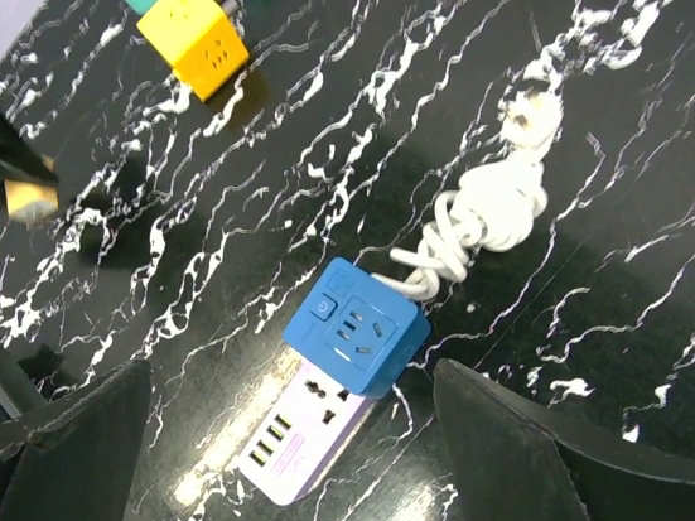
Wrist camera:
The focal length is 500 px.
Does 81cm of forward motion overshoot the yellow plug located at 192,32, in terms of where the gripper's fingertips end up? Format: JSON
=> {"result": true}
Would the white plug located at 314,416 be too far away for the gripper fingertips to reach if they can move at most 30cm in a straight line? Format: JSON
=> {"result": false}
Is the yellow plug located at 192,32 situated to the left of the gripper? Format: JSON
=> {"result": true}
